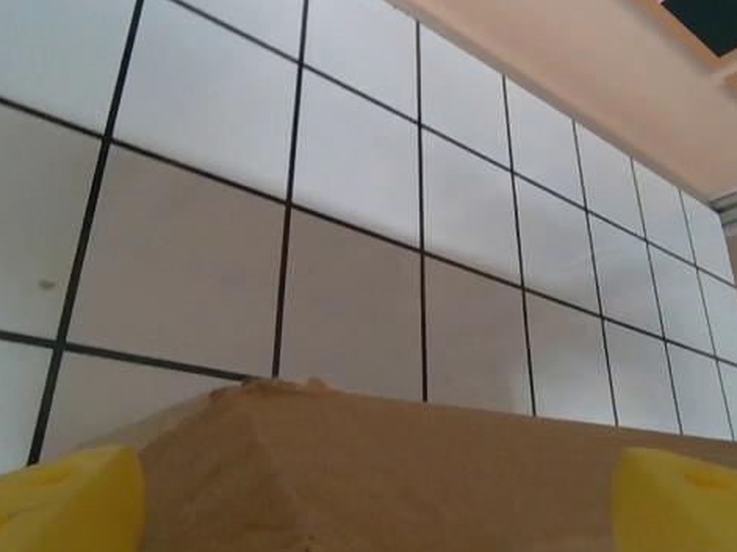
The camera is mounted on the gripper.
the depth at the spot at pixel <146, 22>? 12.6 in.
Quick one: the spot at pixel <457, 352> nearer the lens than the spot at pixel <637, 16>? Yes or no? Yes.
Give me the range from the camera to the spot at pixel <437, 157>. 17.3 in.
Depth to the spot at pixel <47, 183>, please. 10.4 in.
